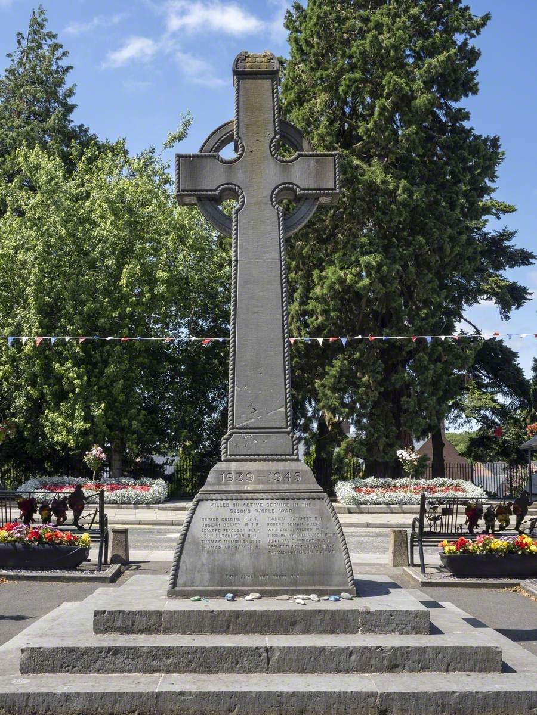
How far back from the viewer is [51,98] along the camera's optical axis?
38344 mm

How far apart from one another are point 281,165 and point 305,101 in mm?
25114

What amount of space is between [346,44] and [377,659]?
96.0 ft

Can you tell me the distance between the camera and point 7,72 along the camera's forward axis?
38.1 m

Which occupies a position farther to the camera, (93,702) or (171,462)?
(171,462)

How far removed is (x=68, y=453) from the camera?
107 ft

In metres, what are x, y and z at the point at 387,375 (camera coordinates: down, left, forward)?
(0.67, -4.54, 29.84)

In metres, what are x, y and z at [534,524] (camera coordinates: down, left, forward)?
(2.95, -4.71, 13.84)

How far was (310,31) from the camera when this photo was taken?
31.0 m

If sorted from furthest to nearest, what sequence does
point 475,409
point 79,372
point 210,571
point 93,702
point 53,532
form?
point 475,409
point 79,372
point 53,532
point 210,571
point 93,702

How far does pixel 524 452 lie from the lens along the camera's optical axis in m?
35.7

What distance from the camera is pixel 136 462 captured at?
111ft

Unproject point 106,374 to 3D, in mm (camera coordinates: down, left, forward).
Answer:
(616, 5866, 28359)

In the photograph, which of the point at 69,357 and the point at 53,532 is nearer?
the point at 53,532

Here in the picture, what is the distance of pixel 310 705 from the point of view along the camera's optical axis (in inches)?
197

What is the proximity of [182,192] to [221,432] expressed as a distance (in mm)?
26320

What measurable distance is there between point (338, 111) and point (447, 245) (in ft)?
23.2

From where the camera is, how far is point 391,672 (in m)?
5.47

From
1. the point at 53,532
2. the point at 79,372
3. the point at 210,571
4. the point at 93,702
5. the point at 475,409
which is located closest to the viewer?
the point at 93,702

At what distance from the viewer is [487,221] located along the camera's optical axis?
3688cm

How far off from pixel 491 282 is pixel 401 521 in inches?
632

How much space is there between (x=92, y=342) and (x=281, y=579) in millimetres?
24215

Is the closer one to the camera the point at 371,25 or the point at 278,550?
the point at 278,550
